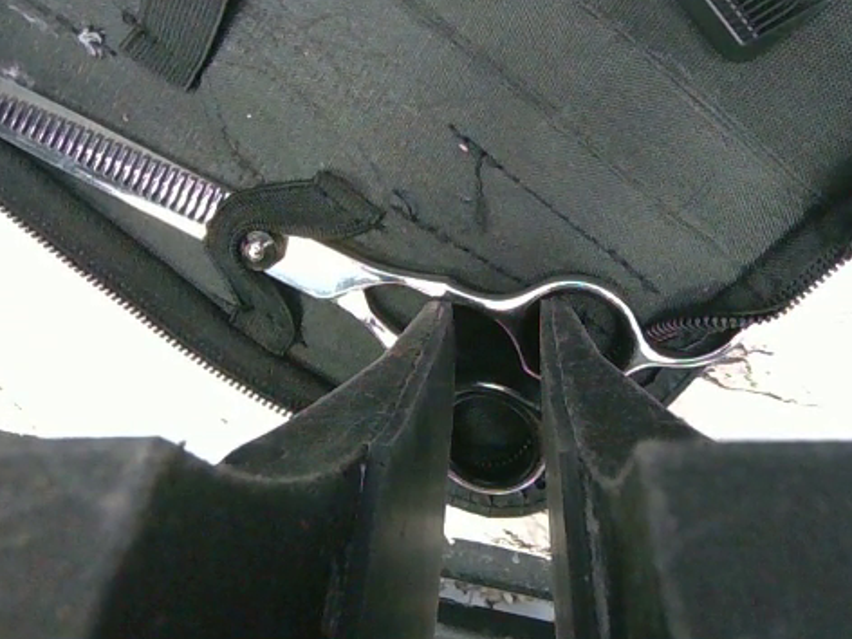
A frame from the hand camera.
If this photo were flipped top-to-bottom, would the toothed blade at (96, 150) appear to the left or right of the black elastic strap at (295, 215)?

left

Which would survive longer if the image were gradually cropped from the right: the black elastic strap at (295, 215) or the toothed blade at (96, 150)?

the toothed blade

